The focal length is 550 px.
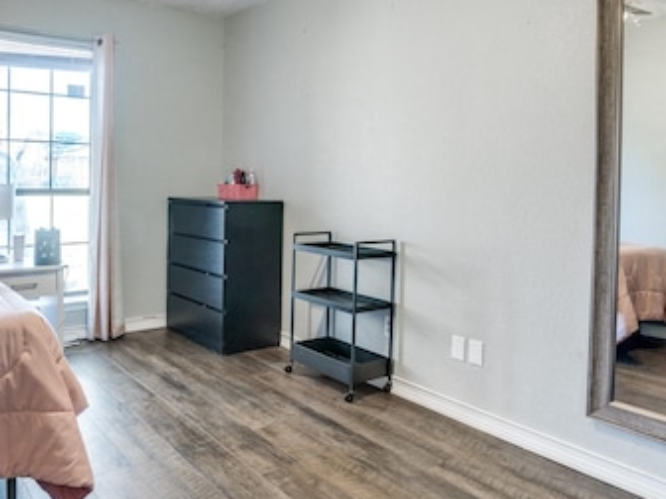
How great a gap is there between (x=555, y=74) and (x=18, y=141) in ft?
10.5

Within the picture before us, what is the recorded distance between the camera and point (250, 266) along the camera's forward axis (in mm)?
3709

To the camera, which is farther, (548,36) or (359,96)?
(359,96)

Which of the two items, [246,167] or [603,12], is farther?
[246,167]

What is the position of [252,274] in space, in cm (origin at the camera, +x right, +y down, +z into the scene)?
(-56, 16, 373)

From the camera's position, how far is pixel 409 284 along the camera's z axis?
123 inches

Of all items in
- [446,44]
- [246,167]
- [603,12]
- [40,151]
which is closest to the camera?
[603,12]

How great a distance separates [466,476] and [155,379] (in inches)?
65.7

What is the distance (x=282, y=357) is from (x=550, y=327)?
1.69 metres

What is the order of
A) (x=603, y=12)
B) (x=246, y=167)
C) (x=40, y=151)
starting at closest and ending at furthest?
(x=603, y=12)
(x=40, y=151)
(x=246, y=167)

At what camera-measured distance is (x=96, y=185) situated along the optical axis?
11.9 ft

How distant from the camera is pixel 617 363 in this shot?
243 cm

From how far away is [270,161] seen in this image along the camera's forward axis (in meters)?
3.97

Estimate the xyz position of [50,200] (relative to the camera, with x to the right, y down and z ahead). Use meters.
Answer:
(-2.03, -0.34, 3.64)

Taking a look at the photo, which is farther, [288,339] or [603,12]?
[288,339]

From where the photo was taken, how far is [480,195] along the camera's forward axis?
2787 mm

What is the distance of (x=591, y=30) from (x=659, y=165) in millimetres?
590

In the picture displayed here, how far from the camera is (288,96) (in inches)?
149

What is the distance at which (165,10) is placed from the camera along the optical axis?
394cm

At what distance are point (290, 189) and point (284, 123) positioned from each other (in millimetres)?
465

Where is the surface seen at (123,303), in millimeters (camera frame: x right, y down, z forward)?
(-1558, 406, 3916)

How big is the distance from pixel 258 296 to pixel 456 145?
5.47ft

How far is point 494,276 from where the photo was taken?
2778mm
